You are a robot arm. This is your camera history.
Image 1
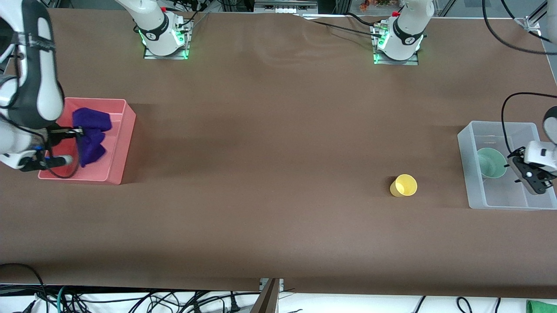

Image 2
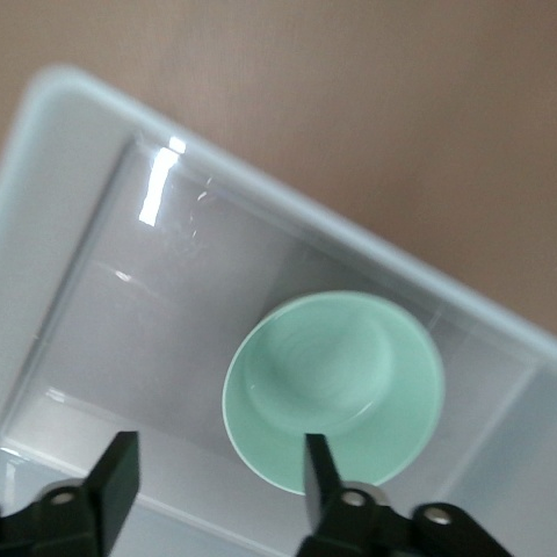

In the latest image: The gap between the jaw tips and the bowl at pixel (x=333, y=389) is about 0.127 m.
